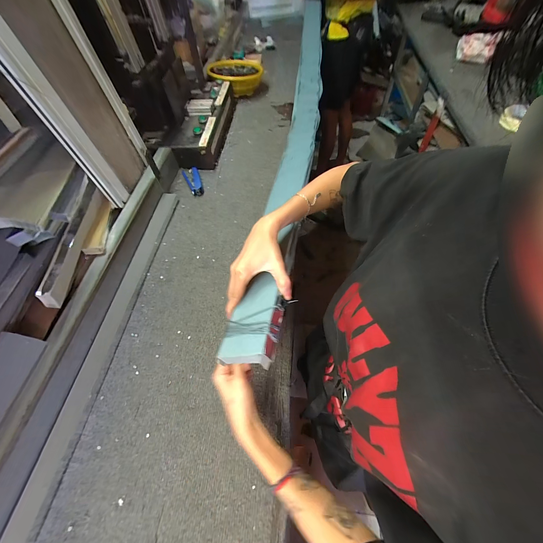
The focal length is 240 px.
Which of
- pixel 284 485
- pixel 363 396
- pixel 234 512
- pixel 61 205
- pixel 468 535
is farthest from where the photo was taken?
pixel 61 205

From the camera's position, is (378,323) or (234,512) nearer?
(378,323)

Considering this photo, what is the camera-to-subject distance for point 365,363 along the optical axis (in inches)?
10.23

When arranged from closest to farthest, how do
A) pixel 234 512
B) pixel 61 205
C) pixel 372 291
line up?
pixel 372 291, pixel 234 512, pixel 61 205

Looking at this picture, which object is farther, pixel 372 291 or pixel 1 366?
pixel 1 366

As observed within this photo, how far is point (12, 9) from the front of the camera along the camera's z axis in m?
0.363

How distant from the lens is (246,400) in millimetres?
348

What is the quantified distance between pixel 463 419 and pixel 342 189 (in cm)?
34.2

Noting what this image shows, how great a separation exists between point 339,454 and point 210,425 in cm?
22.5

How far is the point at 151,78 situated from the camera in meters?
0.688

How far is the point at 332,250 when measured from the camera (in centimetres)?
157.7

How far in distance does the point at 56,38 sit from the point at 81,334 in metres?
0.552

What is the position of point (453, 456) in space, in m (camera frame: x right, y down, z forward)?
(0.125, 0.127, 0.163)

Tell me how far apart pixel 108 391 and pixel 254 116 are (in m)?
1.013

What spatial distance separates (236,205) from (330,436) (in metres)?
0.587

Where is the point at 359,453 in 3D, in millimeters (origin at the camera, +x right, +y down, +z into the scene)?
(87, 181, 235)

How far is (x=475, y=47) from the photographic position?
2.563ft

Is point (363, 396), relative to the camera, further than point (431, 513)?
Yes

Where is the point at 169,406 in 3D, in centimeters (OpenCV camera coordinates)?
(-18.5, 24.4, 42.8)

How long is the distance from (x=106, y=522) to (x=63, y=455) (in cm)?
12.9

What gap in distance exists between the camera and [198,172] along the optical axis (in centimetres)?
76.9

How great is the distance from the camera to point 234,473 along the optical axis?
1.225 ft

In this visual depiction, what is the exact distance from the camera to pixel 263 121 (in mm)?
912
